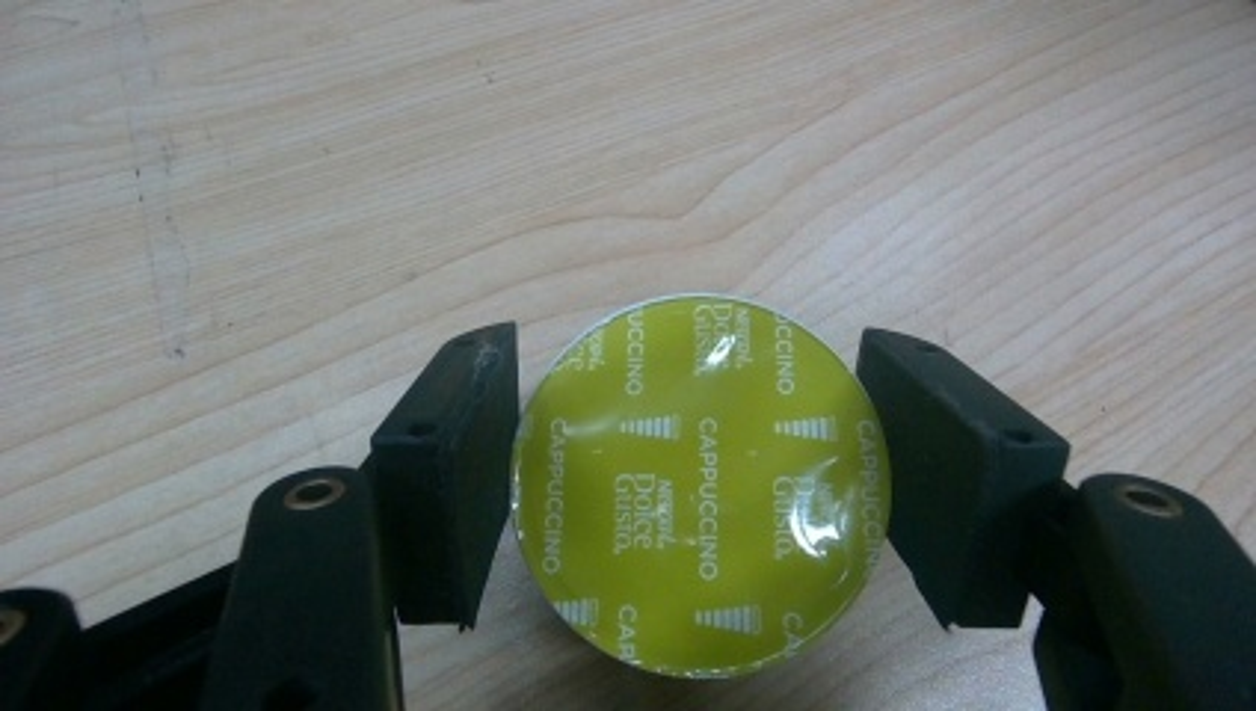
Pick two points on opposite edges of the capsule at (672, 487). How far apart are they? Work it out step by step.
True size ~ 5.0 cm
Opposite edges: (513, 487), (887, 487)
Size in pixels = 887 - 513 = 374 px
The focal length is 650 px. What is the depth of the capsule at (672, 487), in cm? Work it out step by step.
Distance from the camera = focal length * true size / size in pixels = 650 * 5.0 / 374 = 8.7 cm
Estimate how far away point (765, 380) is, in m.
0.087
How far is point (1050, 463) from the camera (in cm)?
7.0
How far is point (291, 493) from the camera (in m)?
0.069
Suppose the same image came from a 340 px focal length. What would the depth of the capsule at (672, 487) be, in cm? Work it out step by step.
Distance from the camera = focal length * true size / size in pixels = 340 * 5.0 / 374 = 4.5 cm
